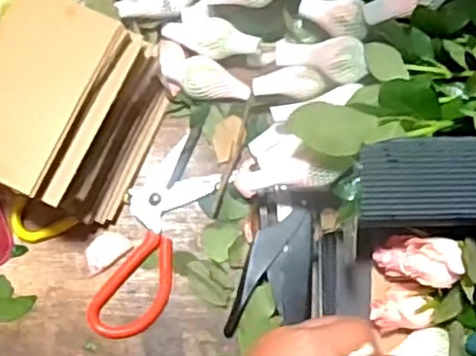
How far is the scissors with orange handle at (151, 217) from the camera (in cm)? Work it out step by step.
Edge pixels: (191, 132), (103, 335)
Physical size ≈ 19.2 cm
Size in the image = sqrt((191 - 103)^2 + (335 - 132)^2) = 221 px
Focal length ≈ 650 px
Distance from the camera = focal length * physical size / size in the image = 650 * 19.2 / 221 = 56.5 cm
